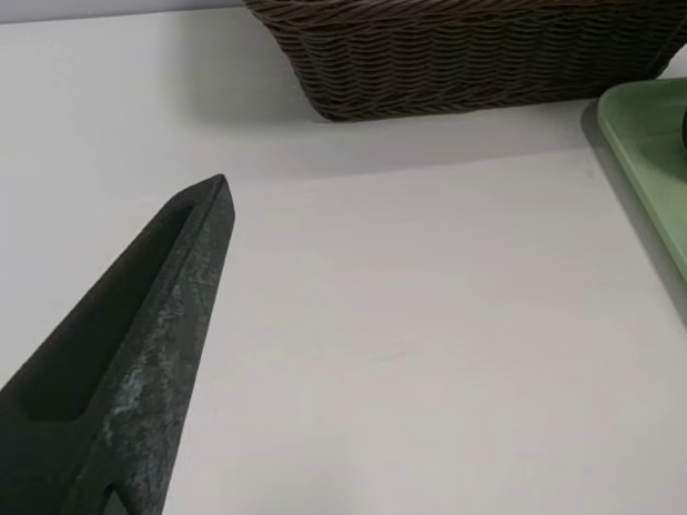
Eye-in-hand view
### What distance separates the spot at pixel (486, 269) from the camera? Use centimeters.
35.5

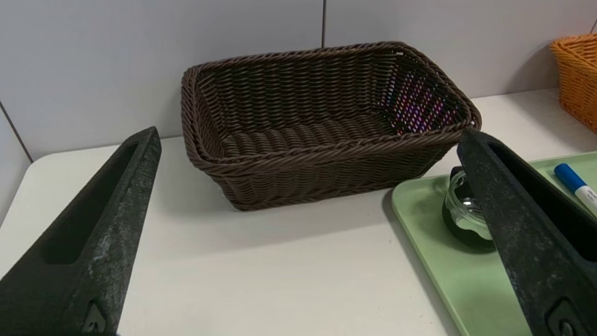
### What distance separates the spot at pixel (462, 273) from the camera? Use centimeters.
38.0

